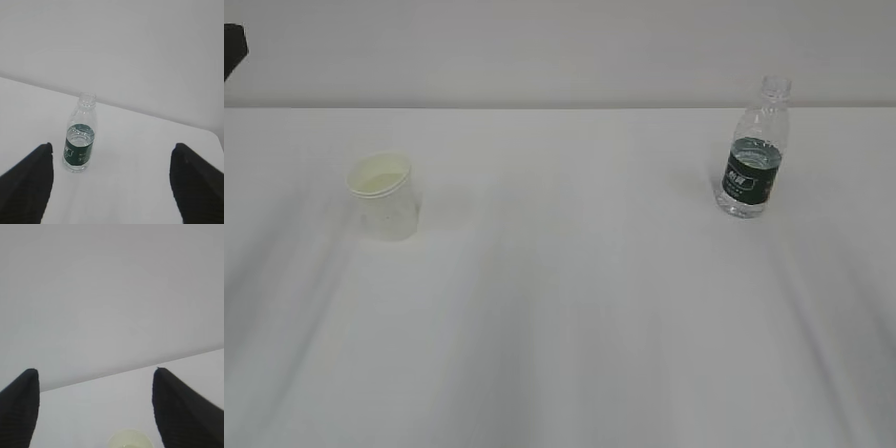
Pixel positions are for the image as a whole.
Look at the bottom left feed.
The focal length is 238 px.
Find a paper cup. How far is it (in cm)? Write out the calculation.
Pixel: (130, 440)
Opposite edges: (111, 438), (148, 438)
Size in pixels = 148 - 111 = 37 px
Physical size ≈ 5.5 cm
Distance = focal length * physical size / size in pixels = 238 * 5.5 / 37 = 35.4 cm
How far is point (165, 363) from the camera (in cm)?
60.3
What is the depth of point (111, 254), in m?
0.477
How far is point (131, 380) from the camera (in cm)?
56.2
